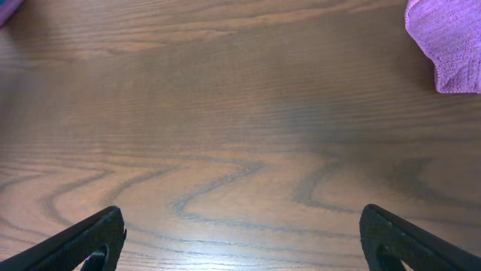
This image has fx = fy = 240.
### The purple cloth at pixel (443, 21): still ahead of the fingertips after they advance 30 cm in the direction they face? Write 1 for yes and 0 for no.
0

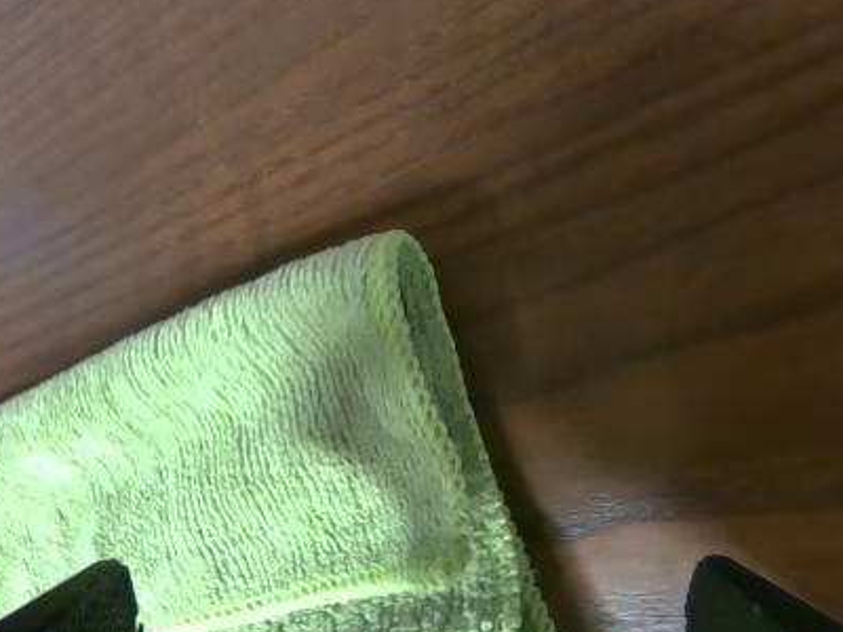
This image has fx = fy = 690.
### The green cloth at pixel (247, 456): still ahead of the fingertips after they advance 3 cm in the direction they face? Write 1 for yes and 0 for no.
1

